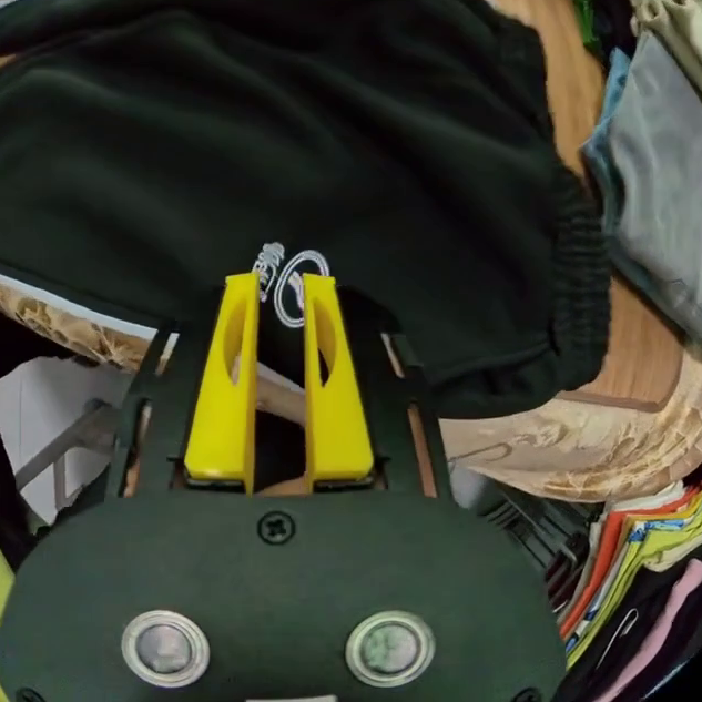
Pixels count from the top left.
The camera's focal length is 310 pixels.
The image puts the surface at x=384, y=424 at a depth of 0.076 m.
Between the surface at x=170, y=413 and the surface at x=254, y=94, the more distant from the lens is the surface at x=254, y=94.
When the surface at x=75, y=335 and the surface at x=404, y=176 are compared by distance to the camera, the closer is the surface at x=404, y=176.
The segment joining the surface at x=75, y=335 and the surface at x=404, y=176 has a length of 0.242 m.
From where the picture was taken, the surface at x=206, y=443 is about 0.064 m away.
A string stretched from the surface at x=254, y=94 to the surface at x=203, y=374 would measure 0.127 m.
